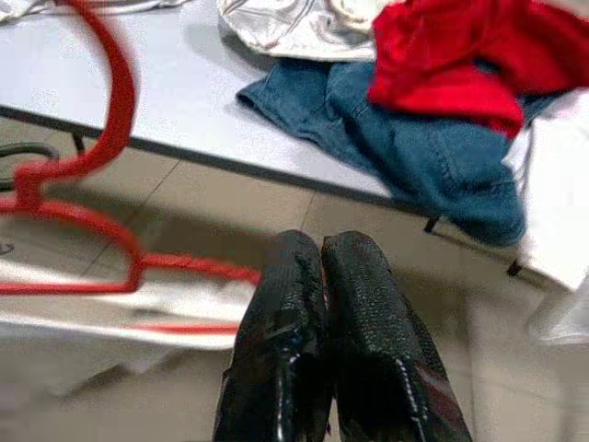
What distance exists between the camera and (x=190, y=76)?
0.457 meters

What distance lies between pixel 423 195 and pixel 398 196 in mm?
36

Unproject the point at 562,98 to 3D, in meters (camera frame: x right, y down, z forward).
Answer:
(0.272, -0.119, 0.372)

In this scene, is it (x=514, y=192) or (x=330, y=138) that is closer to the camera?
(x=514, y=192)

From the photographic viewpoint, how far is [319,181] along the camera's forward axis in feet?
1.163

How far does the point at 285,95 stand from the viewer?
0.418 metres

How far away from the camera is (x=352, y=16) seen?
466 mm

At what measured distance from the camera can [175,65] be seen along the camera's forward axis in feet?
1.554

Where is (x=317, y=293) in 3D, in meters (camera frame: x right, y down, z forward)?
(0.004, 0.014, 0.068)

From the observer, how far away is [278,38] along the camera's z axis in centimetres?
47.9

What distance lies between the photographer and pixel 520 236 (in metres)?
0.301

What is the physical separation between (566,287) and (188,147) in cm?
35.5

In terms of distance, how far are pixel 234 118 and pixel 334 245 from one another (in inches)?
13.74

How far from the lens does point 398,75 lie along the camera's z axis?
340 mm

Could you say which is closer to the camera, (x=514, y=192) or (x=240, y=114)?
(x=514, y=192)

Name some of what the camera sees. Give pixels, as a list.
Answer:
- hanger (77, 167)

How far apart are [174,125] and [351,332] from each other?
0.367 m
